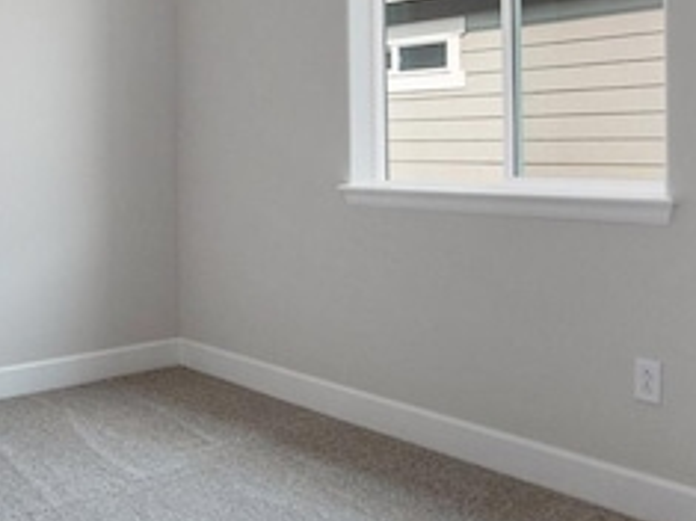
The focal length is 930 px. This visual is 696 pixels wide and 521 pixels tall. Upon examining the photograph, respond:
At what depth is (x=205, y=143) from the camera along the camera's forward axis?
4052 millimetres

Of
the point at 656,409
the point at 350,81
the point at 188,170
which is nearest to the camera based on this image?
the point at 656,409

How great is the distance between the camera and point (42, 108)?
12.1ft

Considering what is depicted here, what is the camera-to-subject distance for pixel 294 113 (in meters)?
3.63

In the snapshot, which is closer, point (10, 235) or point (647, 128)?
point (647, 128)

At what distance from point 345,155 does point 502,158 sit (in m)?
0.64

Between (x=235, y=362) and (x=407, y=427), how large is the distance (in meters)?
0.96

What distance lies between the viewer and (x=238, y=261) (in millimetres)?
3974

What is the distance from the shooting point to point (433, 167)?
3352mm

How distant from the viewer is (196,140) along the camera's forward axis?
161 inches

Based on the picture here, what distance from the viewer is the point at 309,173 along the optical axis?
3.61 metres

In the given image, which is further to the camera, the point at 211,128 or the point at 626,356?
the point at 211,128

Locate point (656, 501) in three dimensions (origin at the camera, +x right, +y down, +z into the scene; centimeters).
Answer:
(78, 61, 271)

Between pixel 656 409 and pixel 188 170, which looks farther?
pixel 188 170

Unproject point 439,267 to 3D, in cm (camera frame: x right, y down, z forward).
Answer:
(28, 1, 318)

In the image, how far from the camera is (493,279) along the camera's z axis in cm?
303

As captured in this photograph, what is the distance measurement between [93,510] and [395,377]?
3.83ft

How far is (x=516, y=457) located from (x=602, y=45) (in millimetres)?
1247

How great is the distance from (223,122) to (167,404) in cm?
119

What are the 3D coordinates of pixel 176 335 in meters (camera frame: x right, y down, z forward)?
(-0.80, 0.34, 4.31)

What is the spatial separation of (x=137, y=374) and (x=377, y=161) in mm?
1470

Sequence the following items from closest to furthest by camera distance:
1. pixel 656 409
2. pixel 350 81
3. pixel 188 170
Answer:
pixel 656 409, pixel 350 81, pixel 188 170

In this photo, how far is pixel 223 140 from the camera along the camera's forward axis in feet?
13.0
